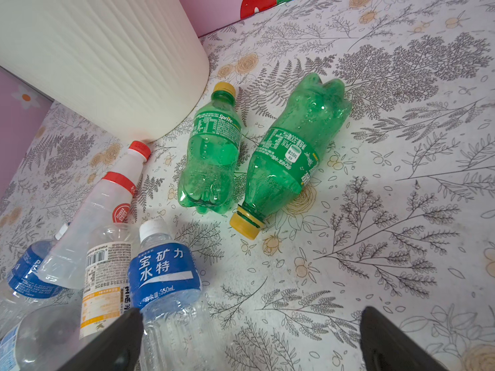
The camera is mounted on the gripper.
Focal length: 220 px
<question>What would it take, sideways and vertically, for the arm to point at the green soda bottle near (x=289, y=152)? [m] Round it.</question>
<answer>Right: 0.04 m / up: 0.03 m</answer>
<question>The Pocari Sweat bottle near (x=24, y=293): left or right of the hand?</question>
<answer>Left</answer>
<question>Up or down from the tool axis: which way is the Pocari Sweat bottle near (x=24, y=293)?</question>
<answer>Down</answer>
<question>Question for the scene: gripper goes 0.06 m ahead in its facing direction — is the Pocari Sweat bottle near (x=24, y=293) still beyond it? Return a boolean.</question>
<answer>True</answer>
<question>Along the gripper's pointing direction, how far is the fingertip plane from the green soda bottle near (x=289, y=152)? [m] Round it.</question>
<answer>Approx. 0.13 m</answer>
